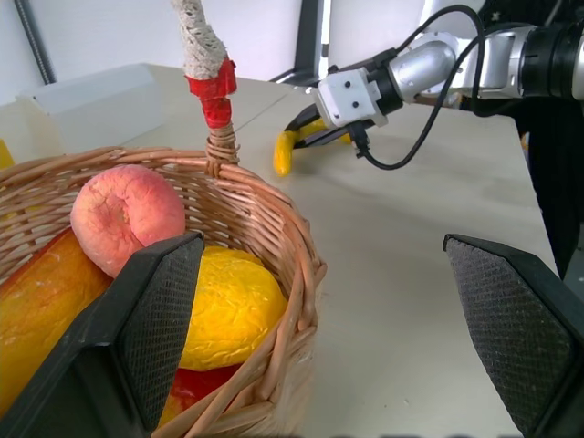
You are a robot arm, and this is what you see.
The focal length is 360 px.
is the camera less than 5 inches away from the spot at pixel (554, 419)
(yes/no)
Answer:
yes
How far back is the spot at pixel (36, 106) relative to the spot at pixel (474, 328), as seen by the camera? A rough figure will do.
Answer:
about 12 inches
From the camera, how far is the spot at pixel (87, 160)? A rough figure will do.
Answer:
about 9 inches
Of the spot at pixel (521, 274) and the spot at pixel (388, 385), is the latter farther from the camera? (yes/no)
Answer:
yes
Depth to the spot at pixel (424, 425), please. A rough figure will do.
Answer:
about 8 inches
What's the distance between the spot at pixel (36, 106) and the spot at pixel (474, 328)? A rough figure will do.
Answer:
about 19 inches
